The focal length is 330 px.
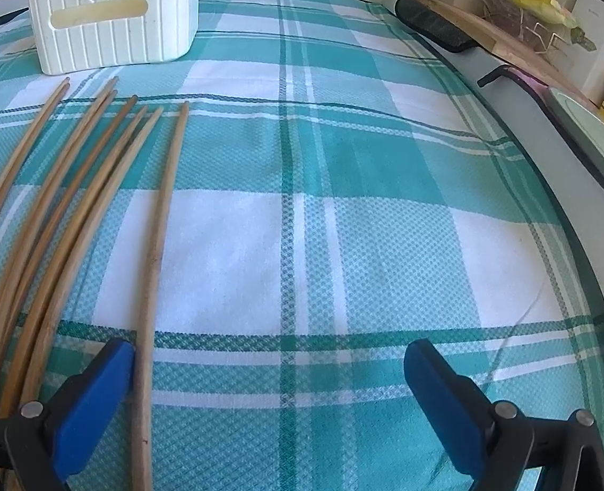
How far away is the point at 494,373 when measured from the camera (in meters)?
0.126

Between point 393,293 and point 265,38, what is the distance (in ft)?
0.998

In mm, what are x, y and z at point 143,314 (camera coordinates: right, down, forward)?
(-60, 27, 113)

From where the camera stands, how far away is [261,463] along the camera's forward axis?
9.2 cm

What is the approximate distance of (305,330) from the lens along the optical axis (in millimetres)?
125

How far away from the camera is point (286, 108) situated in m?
0.216

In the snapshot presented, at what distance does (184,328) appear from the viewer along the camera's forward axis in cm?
11.5

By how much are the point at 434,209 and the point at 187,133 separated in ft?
0.510

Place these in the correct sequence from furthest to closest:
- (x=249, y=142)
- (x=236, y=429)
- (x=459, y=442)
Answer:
(x=249, y=142) > (x=236, y=429) > (x=459, y=442)

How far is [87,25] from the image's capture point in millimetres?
186

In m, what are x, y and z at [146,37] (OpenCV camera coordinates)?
(-0.129, -0.180, 0.216)

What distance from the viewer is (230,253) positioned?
0.139m

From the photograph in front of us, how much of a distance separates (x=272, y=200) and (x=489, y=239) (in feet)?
0.432

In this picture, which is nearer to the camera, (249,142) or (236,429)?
(236,429)

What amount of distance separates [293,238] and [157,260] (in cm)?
6.2

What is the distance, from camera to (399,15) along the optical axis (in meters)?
0.444

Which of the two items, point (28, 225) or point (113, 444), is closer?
point (113, 444)

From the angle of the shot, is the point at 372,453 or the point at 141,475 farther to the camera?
the point at 372,453

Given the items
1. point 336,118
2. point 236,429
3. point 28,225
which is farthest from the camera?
point 336,118

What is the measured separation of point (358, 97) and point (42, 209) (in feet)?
0.782

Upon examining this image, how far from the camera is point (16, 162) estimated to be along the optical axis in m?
0.138

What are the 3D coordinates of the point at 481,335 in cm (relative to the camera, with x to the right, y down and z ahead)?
(8.8, 4.3, 13.8)

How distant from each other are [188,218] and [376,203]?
0.098 metres
